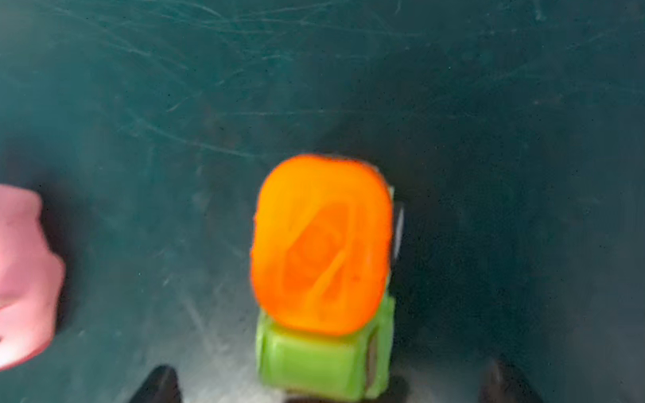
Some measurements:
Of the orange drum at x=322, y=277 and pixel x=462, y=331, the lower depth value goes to the orange drum at x=322, y=277.
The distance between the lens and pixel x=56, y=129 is 6.1 inches.
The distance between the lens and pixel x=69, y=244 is 6.2 inches.
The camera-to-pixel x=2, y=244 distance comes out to 5.4 inches.
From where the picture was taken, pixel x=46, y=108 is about 6.1 inches away.
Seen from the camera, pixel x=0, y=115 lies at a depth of 6.3 inches.
